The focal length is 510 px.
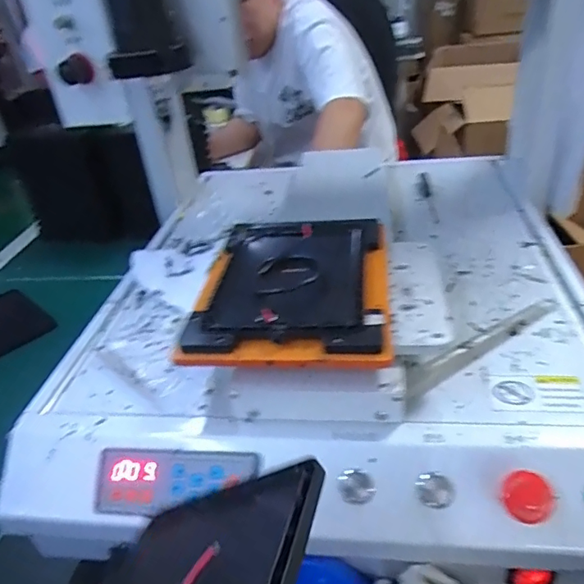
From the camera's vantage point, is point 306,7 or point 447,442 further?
point 306,7

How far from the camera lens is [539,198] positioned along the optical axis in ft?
2.070

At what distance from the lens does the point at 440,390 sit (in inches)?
14.36

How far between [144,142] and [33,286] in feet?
1.325

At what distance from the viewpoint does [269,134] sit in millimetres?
1433

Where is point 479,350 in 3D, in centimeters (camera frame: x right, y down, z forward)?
(14.5, 4.5, 39.1)

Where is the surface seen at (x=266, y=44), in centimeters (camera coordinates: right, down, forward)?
(-6.0, -57.7, 117.9)

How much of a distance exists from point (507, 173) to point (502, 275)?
27.8 centimetres

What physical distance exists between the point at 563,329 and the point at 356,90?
0.815m

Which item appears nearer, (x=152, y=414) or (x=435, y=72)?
(x=152, y=414)

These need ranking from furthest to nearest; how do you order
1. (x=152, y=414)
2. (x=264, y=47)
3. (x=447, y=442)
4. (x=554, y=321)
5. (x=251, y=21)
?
(x=264, y=47) > (x=251, y=21) > (x=554, y=321) > (x=152, y=414) > (x=447, y=442)

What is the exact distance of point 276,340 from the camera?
0.351 m

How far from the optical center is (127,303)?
51.0cm

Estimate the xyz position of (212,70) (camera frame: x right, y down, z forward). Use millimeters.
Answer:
(-84, -232, 529)

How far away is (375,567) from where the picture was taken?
37.4 cm

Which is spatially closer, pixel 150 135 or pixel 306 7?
pixel 150 135

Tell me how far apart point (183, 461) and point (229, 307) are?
11.5 cm

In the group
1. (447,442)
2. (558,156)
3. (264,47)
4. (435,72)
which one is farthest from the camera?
(435,72)

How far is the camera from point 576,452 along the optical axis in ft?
1.027

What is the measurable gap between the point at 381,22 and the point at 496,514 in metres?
2.382

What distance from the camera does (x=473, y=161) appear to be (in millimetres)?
746

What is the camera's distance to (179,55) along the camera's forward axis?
1.623ft

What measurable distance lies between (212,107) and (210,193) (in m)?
1.247
